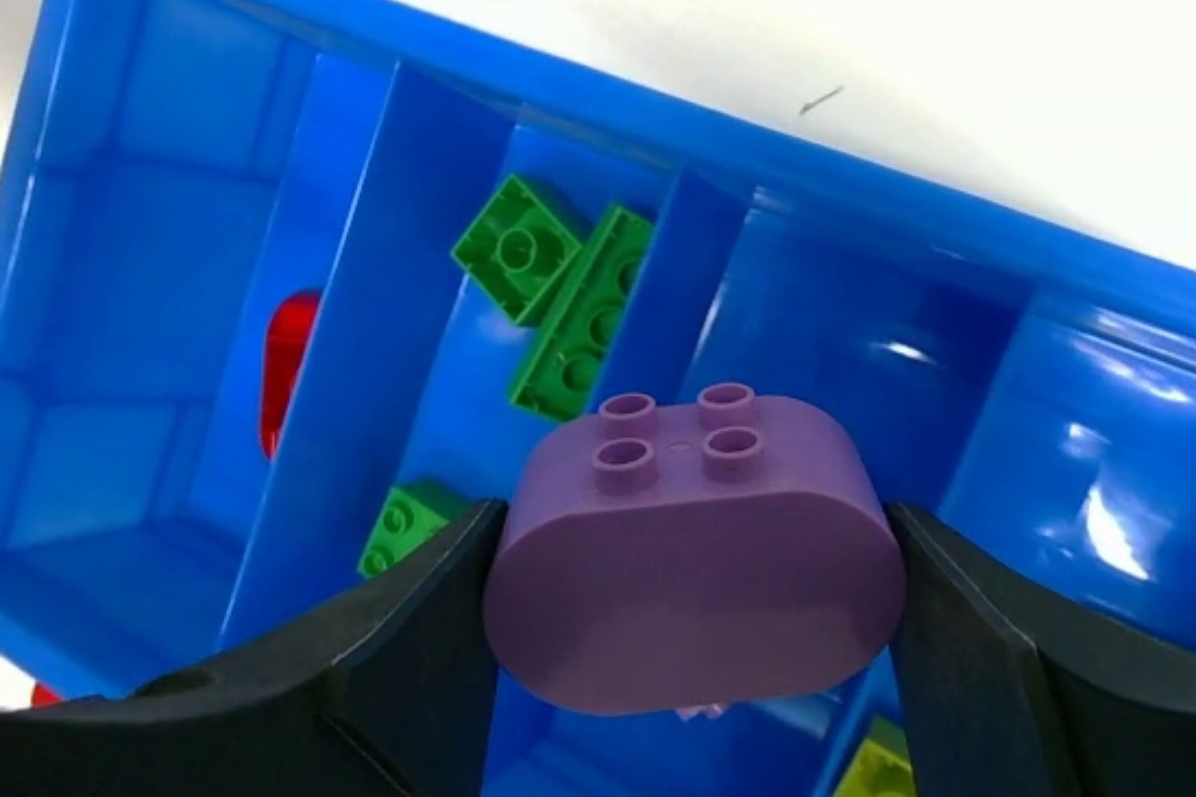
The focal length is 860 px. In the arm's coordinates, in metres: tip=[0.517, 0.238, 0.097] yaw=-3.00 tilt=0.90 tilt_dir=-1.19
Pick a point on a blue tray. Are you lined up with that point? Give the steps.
Blue tray: pixel (249, 131)
Spot straight below the gripper: (696, 522)
Gap right in the picture ≈ -0.175 m
Gap up in the picture ≈ 0.111 m
Picture right, in the arm's axes = (cos(yaw), sin(yaw)) = (cos(-3.00), sin(-3.00)) = (-0.990, -0.141)
Picture up, in the arm's axes = (-sin(yaw), cos(yaw)) = (0.141, -0.990)
Move = gap right × picture right + gap up × picture up = -0.175 × (-0.990, -0.141) + 0.111 × (0.141, -0.990) = (0.189, -0.085) m
Target = tip + move = (0.517, 0.238) + (0.189, -0.085) = (0.706, 0.153) m
Length of the move = √(0.189² + (-0.085)²) = 0.207 m
Lined up (within 0.02 m)? 0.207 ≥ 0.02, so no
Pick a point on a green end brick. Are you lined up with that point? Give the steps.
Green end brick: pixel (519, 247)
Spot straight below the gripper: (696, 522)
Gap right in the picture ≈ -0.080 m
Gap up in the picture ≈ 0.067 m
Picture right, in the arm's axes = (cos(yaw), sin(yaw)) = (cos(-3.00), sin(-3.00)) = (-0.990, -0.141)
Picture up, in the arm's axes = (-sin(yaw), cos(yaw)) = (0.141, -0.990)
Move = gap right × picture right + gap up × picture up = -0.080 × (-0.990, -0.141) + 0.067 × (0.141, -0.990) = (0.089, -0.055) m
Target = tip + move = (0.517, 0.238) + (0.089, -0.055) = (0.606, 0.183) m
Length of the move = √(0.089² + (-0.055)²) = 0.105 m
Lined up (within 0.02 m)? 0.105 ≥ 0.02, so no
